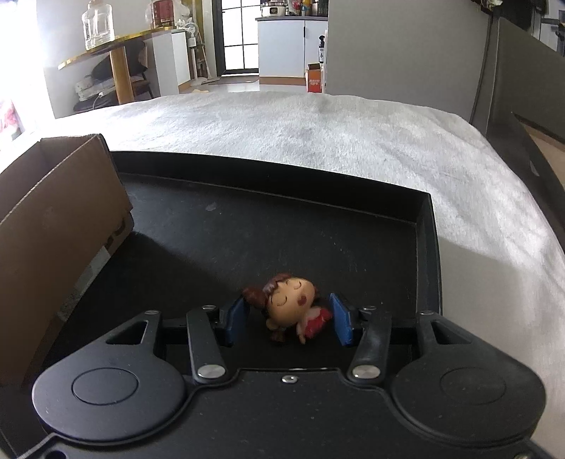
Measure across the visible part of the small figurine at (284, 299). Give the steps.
Real size ≈ 3.7 cm
Edge pixels: (270, 279), (310, 338)
Size in the image = √((310 − 270)² + (338 − 279)²) = 71 px
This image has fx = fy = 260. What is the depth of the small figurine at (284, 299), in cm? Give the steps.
Depth = focal length × real size ÷ size in the image = 260 × 3.7 ÷ 71 = 13.5 cm
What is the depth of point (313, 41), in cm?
214.4
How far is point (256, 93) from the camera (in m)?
0.596
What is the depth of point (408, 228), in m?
0.221
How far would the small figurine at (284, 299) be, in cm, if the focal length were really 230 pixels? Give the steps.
Depth = focal length × real size ÷ size in the image = 230 × 3.7 ÷ 71 = 12.0 cm
